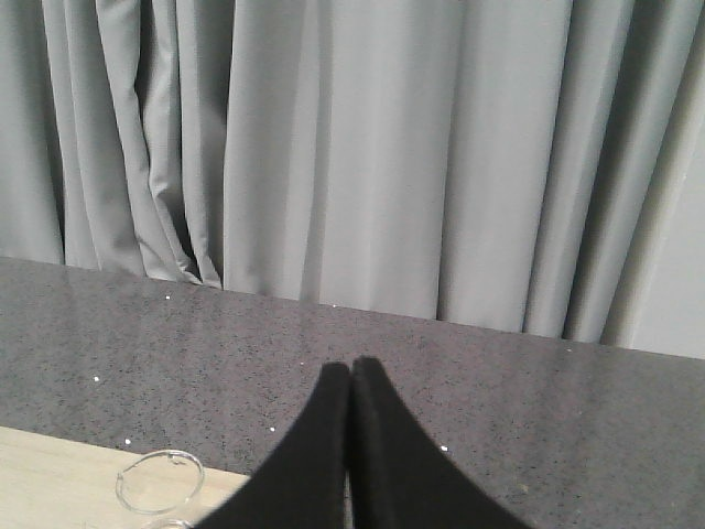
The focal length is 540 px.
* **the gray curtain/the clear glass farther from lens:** The gray curtain
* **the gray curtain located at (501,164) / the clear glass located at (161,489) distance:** 19 inches
